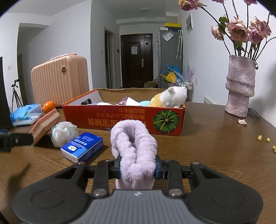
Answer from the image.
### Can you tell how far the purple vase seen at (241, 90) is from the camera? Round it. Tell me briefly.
Maybe 0.35m.

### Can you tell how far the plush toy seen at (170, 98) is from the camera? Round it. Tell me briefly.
Maybe 0.27m.

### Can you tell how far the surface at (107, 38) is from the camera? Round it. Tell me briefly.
Maybe 3.20m.

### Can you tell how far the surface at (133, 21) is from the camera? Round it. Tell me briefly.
Maybe 3.41m.

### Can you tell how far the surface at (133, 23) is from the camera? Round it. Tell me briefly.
Maybe 3.58m.

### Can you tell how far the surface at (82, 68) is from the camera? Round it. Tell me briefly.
Maybe 0.52m.

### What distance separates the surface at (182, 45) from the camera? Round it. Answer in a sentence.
It's 2.40m away.

